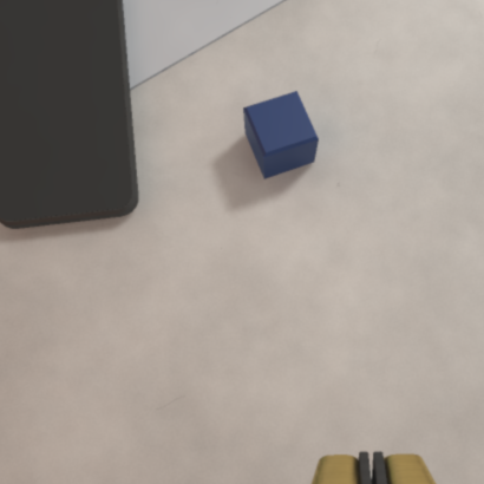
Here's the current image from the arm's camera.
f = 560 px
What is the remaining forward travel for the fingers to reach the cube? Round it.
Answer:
8 inches
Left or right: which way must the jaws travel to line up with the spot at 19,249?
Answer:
Left
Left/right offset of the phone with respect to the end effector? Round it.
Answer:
6 inches left
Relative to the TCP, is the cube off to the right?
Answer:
Nope
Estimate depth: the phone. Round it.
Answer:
12 inches
